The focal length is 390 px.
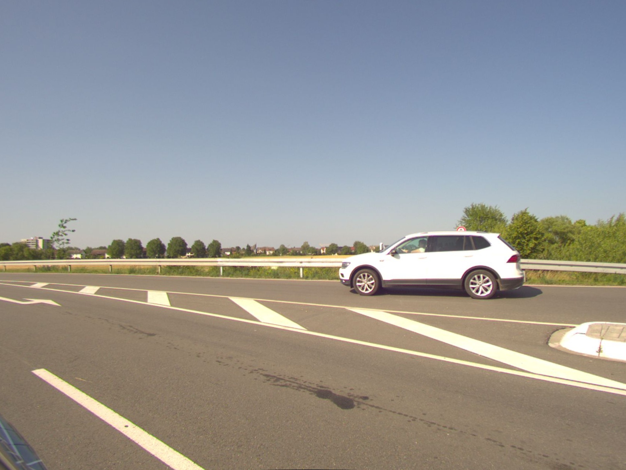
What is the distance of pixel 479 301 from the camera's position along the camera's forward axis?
893 cm

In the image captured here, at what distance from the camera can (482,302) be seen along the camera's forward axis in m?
8.89

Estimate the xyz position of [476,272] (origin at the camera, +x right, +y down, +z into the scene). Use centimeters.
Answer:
(386, 85, 923)

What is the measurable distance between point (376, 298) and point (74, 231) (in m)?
32.1

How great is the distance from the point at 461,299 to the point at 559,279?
2099 millimetres

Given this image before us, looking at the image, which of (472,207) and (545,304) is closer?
(545,304)

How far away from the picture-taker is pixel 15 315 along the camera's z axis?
27.3 ft

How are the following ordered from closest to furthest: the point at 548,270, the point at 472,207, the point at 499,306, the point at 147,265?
the point at 499,306 → the point at 548,270 → the point at 147,265 → the point at 472,207

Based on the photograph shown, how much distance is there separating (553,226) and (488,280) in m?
82.6

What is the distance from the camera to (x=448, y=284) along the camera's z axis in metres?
9.48

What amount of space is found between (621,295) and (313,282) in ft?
28.6

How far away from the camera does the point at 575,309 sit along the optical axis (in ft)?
25.0

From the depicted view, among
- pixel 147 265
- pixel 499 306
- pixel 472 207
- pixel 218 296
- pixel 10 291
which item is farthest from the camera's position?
pixel 472 207

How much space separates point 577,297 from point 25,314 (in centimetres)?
1227

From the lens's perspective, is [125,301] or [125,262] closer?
[125,301]

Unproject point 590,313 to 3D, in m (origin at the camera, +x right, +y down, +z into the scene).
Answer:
(5.10, 1.40, 7.19)

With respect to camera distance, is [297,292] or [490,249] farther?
[297,292]

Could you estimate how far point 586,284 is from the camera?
11.6 m

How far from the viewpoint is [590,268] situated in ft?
39.1

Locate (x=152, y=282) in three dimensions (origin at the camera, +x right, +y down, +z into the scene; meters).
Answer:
(-6.25, 1.81, 15.21)

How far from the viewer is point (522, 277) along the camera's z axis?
354 inches

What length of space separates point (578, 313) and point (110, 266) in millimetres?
21167

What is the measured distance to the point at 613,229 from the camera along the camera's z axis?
25.4 meters
